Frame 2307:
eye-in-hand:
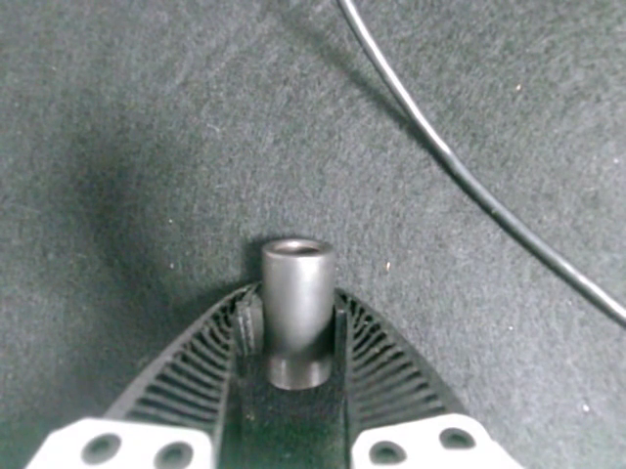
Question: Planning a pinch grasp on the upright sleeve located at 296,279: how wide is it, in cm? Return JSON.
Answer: {"answer_cm": 1.8}

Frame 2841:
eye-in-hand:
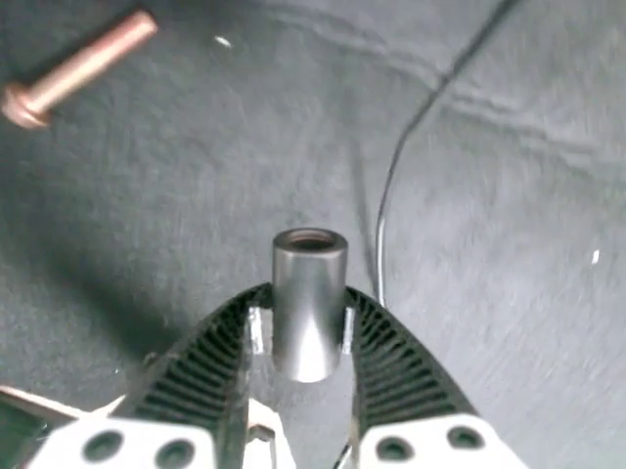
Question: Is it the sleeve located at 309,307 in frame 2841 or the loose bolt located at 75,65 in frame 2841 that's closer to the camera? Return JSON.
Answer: {"answer": "sleeve"}

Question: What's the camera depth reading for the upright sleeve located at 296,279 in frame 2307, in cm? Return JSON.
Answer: {"answer_cm": 10.9}

